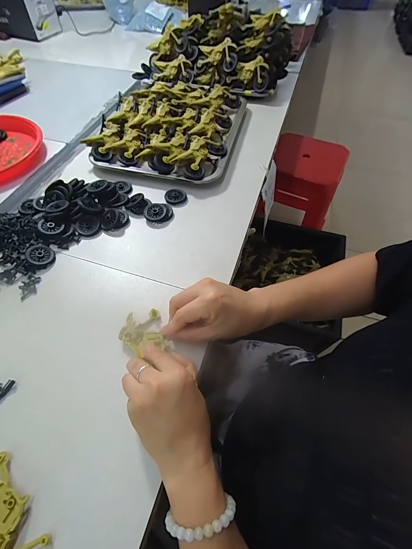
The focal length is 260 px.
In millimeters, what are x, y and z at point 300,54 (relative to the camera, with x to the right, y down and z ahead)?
(282, -663, 865)

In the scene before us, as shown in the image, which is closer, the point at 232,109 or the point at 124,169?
the point at 124,169

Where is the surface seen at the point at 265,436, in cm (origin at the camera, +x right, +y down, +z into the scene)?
(9.1, 25.3, 39.0)

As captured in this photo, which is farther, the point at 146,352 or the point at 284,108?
the point at 284,108

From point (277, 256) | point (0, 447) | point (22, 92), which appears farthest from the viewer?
point (277, 256)

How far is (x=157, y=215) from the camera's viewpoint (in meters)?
0.431

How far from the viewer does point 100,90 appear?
2.539 feet

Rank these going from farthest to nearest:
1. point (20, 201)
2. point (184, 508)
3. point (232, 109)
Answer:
point (232, 109) → point (20, 201) → point (184, 508)

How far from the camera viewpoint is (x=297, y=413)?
0.402m

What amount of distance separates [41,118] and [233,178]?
0.640 m

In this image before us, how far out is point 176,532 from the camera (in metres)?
0.186

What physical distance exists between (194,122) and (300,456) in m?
0.636

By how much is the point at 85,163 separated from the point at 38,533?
55.7 cm

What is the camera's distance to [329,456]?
0.354 metres

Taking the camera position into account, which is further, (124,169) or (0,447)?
(124,169)

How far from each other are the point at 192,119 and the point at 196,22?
1.105 feet

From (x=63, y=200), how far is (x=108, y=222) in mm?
83

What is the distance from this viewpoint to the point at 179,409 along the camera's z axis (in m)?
0.209

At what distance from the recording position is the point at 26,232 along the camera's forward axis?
0.399 metres

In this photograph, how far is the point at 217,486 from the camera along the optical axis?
0.202 meters

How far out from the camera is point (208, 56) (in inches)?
27.77

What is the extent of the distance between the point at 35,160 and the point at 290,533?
2.371 feet

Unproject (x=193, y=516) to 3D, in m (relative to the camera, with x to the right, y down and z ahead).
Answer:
(-0.010, 0.191, 0.189)
